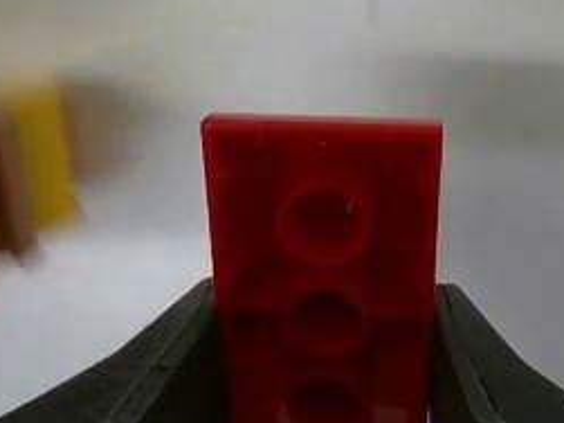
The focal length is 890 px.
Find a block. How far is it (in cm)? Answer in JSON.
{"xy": [322, 205], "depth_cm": 12.6}
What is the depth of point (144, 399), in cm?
9.3
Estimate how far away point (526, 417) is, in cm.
8.8
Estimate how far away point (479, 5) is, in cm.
19.7
